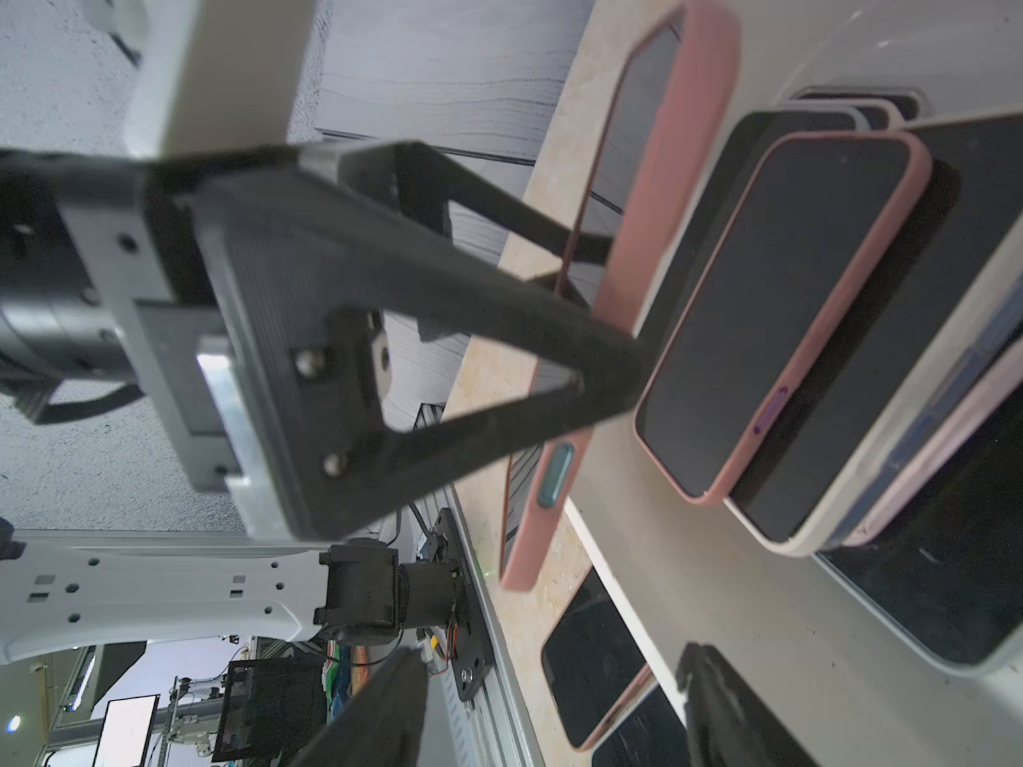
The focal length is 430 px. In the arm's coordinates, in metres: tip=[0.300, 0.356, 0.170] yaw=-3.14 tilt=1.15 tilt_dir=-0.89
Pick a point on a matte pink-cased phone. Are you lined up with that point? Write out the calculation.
Matte pink-cased phone: at (699, 86)
Where the gripper would land, going straight down: (852, 607)
Error right in the picture ≈ 0.053 m (measured parallel to the ground, though from here the point appears left of the landing spot)
Error up in the picture ≈ 0.098 m
Picture right, in the arm's axes = (cos(yaw), sin(yaw)) = (cos(-3.14), sin(-3.14)) = (-1.000, -0.002)
Picture up, in the arm's axes = (-sin(yaw), cos(yaw)) = (0.002, -1.000)
Move = error right · picture right + error up · picture up = 0.053 · (-1.000, -0.002) + 0.098 · (0.002, -1.000) = (-0.053, -0.098) m
Target = tip + move = (0.300, 0.356) + (-0.053, -0.098) = (0.247, 0.258) m
Distance to move = √((-0.053)² + (-0.098)²) = 0.111 m
Lined up (within 0.02 m)? 0.111 ≥ 0.02, so no
